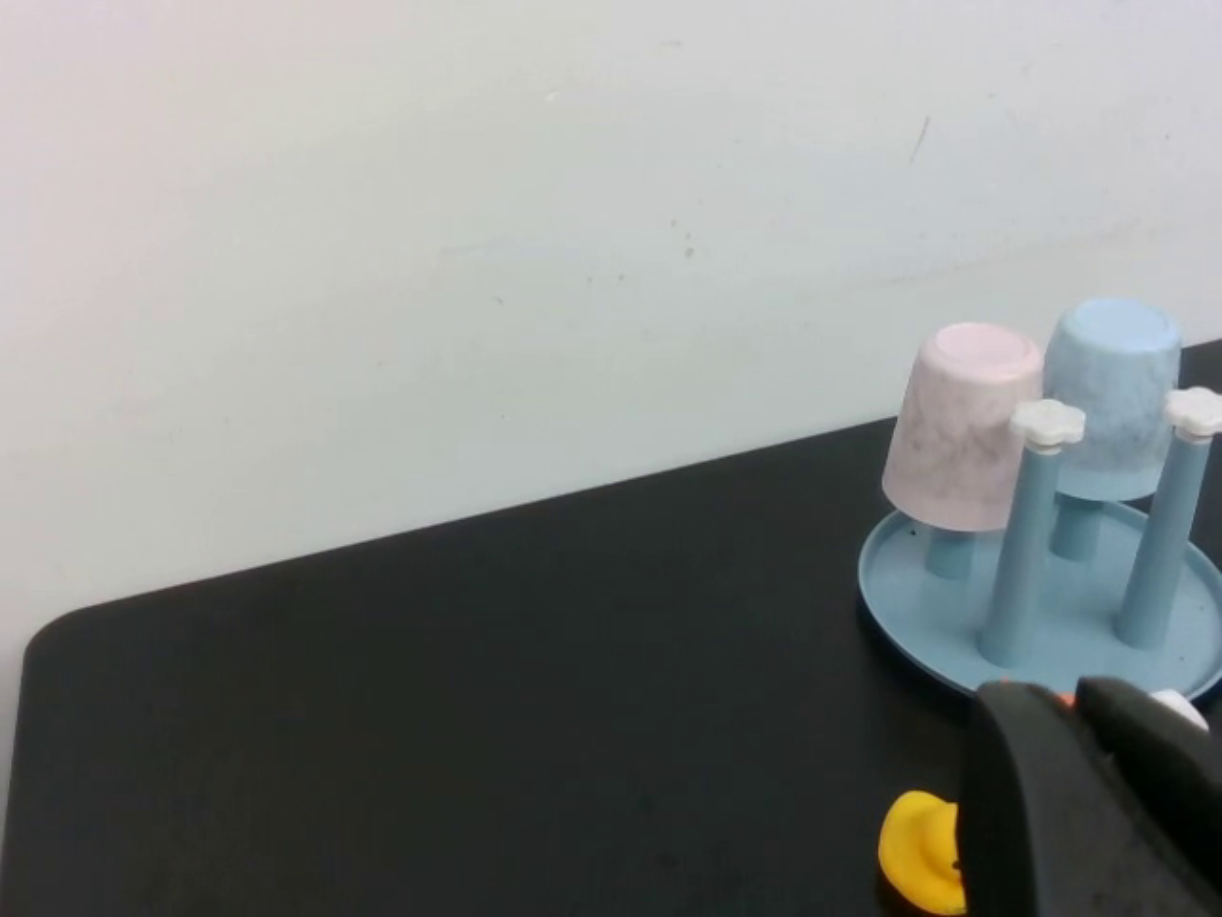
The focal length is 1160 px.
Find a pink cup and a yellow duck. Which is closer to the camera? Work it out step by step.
Pink cup: pixel (951, 459), depth ≈ 57.1 cm
Yellow duck: pixel (919, 854), depth ≈ 46.9 cm
Depths: 46.9 < 57.1
Closer: yellow duck
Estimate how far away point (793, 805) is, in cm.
51.1
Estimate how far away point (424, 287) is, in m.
0.626
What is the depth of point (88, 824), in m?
0.512
